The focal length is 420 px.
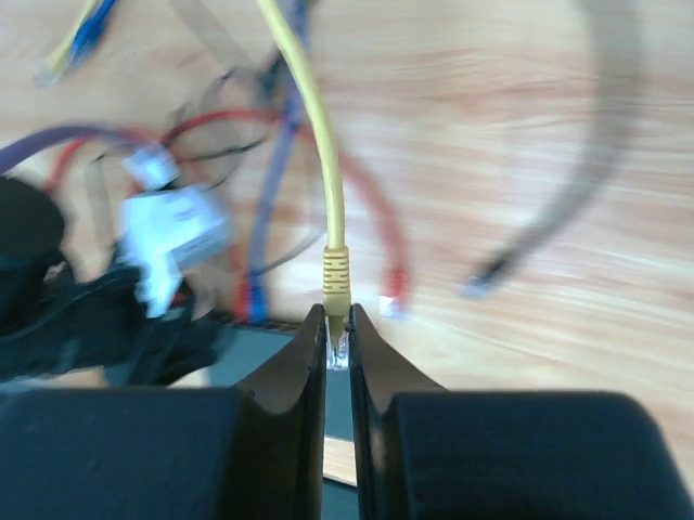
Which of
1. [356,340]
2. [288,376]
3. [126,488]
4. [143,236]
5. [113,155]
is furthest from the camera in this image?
[113,155]

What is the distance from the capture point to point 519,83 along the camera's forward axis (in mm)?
267

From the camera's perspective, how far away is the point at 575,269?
0.293 m

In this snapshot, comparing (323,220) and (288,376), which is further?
(323,220)

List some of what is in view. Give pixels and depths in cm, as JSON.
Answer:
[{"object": "yellow plug", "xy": [338, 270], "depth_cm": 12.6}]

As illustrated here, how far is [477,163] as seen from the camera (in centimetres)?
28.9

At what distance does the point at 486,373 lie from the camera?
33.7 cm

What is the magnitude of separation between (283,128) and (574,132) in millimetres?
202

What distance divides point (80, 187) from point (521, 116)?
386 millimetres

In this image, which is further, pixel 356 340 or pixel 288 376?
pixel 356 340

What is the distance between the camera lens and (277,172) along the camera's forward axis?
333 millimetres

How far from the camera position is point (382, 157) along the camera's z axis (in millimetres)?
307

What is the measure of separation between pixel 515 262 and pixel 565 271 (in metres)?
0.034

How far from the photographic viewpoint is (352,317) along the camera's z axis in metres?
0.131

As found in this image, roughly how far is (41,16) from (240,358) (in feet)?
1.097

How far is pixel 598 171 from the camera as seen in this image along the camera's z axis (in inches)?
10.63

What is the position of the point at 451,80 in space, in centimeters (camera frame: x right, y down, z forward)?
(7.3, -11.8, 27.8)

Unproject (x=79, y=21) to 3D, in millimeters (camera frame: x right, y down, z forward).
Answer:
(-215, -195, 340)
